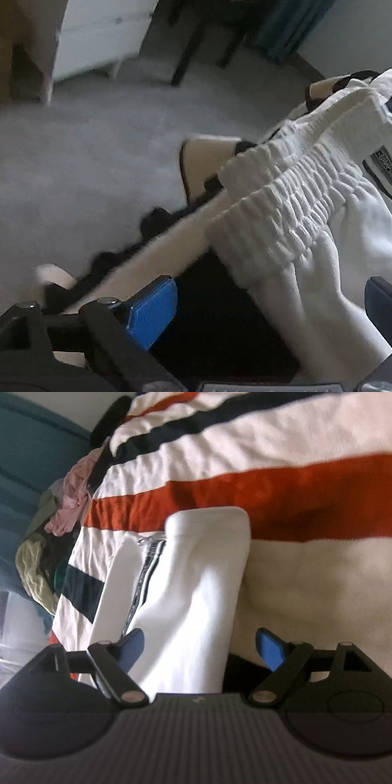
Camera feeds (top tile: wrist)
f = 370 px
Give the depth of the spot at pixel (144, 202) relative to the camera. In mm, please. The spot at pixel (144, 202) is at a depth of 1070 mm.
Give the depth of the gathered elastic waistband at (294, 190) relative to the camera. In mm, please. The gathered elastic waistband at (294, 190) is at a depth of 218 mm.
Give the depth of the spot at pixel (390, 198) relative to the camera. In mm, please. The spot at pixel (390, 198) is at a depth of 280 mm.
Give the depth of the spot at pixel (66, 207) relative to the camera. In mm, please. The spot at pixel (66, 207) is at a depth of 968 mm.
